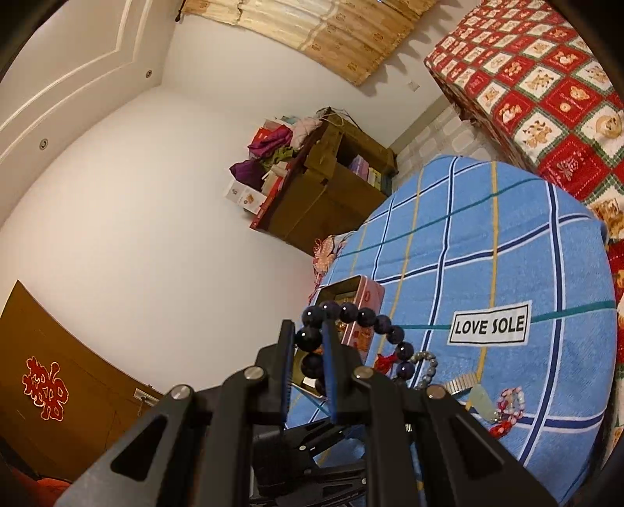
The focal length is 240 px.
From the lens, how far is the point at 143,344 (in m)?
1.005

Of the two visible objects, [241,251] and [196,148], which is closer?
[241,251]

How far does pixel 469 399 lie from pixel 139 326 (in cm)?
137.3

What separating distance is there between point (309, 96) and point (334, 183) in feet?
3.903

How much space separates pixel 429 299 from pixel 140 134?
2.271 m

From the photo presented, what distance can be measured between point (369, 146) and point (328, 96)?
0.607 meters

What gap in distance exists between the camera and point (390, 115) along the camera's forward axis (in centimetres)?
174.7

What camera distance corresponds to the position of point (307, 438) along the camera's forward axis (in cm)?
21.0

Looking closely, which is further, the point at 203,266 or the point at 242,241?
the point at 242,241

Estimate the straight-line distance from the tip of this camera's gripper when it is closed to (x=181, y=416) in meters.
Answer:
0.085

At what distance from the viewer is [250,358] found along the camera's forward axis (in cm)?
126.1

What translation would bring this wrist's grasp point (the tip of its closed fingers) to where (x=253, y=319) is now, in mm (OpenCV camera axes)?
(-304, 278, 1237)

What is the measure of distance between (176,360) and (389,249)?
1.186 metres

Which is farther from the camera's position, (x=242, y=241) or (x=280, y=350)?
(x=242, y=241)

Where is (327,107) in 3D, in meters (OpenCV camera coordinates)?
(0.204, -1.412, 1.775)

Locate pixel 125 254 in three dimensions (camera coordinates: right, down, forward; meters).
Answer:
(-1.055, -0.070, 1.121)

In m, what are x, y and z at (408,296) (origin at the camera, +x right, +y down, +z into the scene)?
(0.141, 0.041, 0.303)

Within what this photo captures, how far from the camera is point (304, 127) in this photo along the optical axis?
1472 millimetres

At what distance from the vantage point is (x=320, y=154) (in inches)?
50.94

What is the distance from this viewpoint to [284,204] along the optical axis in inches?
55.35

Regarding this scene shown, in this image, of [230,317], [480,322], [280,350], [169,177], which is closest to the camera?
[280,350]

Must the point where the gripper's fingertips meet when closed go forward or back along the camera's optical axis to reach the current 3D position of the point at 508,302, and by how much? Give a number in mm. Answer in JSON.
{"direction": "forward", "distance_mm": 25}

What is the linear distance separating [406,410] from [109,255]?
1.556 metres

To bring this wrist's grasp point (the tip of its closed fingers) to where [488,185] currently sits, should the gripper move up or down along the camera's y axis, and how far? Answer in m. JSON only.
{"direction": "up", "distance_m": 0.138}

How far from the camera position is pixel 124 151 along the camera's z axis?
4.334 feet

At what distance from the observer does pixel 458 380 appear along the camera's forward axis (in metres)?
0.168

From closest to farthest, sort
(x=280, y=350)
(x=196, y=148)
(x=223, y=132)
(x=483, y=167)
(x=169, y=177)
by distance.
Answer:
1. (x=280, y=350)
2. (x=483, y=167)
3. (x=169, y=177)
4. (x=196, y=148)
5. (x=223, y=132)
